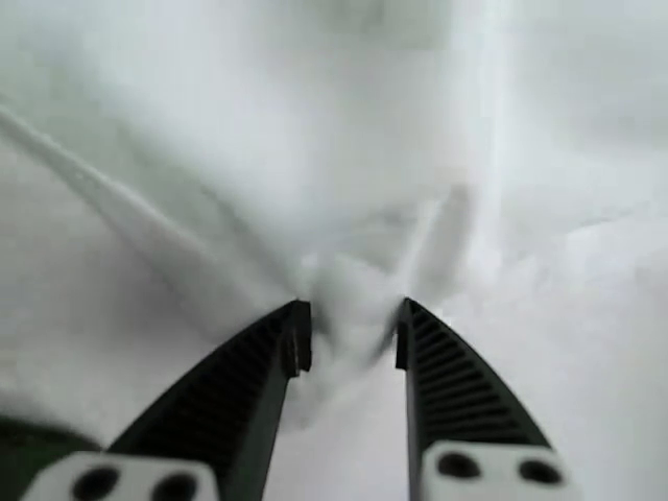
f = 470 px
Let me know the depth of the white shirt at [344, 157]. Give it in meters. ~0.110 meters.
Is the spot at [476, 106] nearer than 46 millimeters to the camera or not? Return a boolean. False
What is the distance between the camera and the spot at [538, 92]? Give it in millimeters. ~105 millimeters.
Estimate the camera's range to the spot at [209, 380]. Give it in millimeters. ~97 millimeters.
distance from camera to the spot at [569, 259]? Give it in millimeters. ~127 millimeters.
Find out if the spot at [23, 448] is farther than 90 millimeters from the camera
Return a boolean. True
